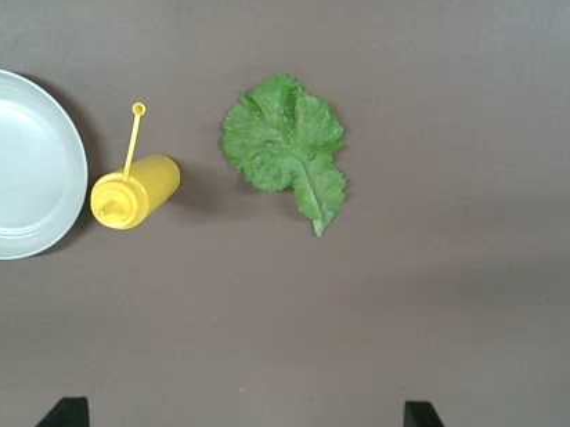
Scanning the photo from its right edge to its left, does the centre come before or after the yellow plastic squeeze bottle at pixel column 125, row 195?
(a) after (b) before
b
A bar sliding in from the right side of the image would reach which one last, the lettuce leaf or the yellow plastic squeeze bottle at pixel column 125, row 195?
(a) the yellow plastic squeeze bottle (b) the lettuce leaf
a
